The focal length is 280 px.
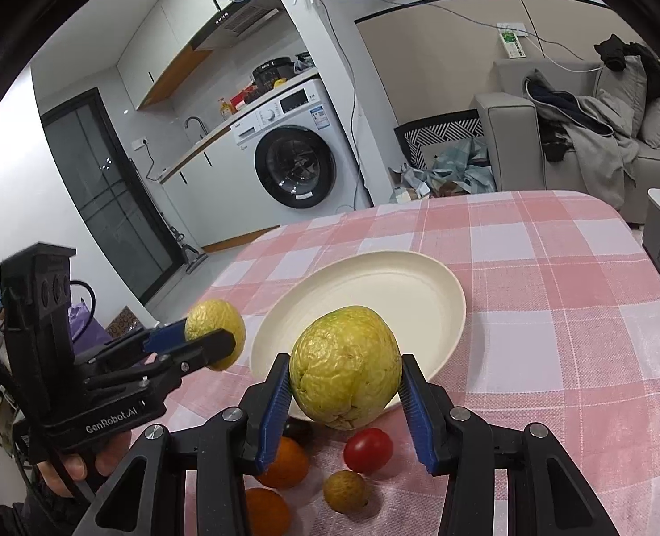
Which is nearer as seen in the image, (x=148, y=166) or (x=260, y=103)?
(x=260, y=103)

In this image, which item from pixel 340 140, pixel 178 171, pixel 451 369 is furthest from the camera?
pixel 178 171

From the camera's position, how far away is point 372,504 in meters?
0.117

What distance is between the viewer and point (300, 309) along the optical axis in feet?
0.979

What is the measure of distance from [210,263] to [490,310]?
7.378 feet

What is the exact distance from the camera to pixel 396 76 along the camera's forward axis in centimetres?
132.5

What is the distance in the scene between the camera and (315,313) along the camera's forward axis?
0.954 feet

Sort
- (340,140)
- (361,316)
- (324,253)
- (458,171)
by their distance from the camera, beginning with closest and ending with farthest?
1. (361,316)
2. (324,253)
3. (340,140)
4. (458,171)

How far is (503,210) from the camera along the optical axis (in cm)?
31.2

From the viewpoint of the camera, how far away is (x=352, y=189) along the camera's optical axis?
1334mm

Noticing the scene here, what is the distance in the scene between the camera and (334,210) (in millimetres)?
1454

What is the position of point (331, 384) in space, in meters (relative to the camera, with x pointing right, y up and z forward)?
(0.000, -0.039, 0.086)

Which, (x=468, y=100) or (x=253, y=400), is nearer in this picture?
(x=253, y=400)

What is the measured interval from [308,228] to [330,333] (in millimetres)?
436

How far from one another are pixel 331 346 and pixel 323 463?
0.406 feet

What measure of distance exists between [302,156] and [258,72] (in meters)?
0.676

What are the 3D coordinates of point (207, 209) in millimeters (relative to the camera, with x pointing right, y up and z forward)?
(-968, 483, 1992)

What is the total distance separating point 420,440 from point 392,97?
1.797 meters

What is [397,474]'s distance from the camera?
0.424 ft

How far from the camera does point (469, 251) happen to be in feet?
0.905

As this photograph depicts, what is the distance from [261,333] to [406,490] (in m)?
0.197

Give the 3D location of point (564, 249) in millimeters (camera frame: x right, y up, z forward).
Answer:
(245, 27, 210)

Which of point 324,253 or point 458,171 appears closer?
point 324,253
